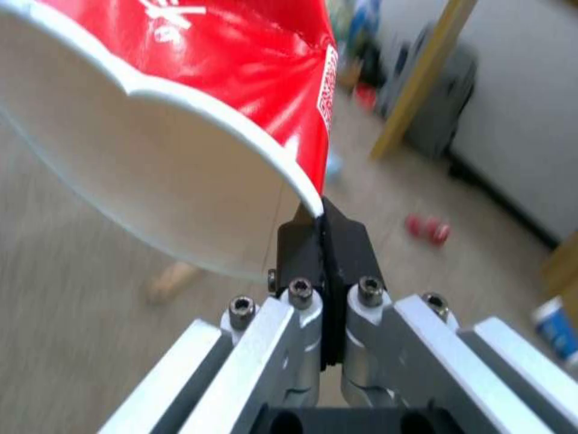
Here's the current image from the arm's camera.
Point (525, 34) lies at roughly 46.5 in from the camera.
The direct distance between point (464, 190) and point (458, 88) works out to 12.8 in.
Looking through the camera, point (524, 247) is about 45.4 in away.
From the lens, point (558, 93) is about 46.0 in away.
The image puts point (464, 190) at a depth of 49.5 in.
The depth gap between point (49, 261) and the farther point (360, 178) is 20.4 in.
